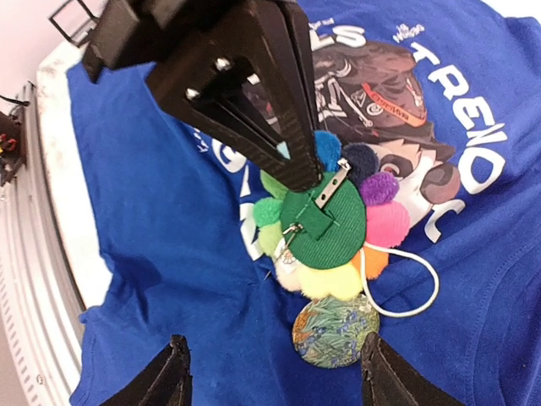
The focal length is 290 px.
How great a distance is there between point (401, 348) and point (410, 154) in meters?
0.109

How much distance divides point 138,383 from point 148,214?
5.63 inches

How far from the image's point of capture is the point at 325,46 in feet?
0.673

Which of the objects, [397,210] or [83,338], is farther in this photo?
[83,338]

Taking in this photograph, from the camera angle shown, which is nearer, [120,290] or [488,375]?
[488,375]

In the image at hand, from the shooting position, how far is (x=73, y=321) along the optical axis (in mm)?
196

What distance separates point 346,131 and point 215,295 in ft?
0.413

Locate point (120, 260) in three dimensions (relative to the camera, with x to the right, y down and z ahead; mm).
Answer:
(-104, 40, 177)

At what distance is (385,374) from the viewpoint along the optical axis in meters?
0.069

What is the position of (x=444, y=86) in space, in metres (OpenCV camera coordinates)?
(0.122, -0.081, 0.168)

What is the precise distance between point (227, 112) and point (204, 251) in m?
0.085

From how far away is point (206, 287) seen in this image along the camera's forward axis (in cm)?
15.7

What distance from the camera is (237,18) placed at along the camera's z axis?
3.09 inches

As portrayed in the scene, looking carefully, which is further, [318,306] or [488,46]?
[488,46]

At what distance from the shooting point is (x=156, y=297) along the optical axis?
155 millimetres

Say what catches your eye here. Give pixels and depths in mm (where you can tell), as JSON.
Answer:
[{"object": "white cord", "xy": [418, 288]}, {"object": "pin bar", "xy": [334, 184], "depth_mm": 116}, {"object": "brooch", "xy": [325, 220], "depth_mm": 117}, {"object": "round printed disc", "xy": [336, 330], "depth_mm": 125}]

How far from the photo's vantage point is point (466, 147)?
0.139 meters

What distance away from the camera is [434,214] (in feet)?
0.432
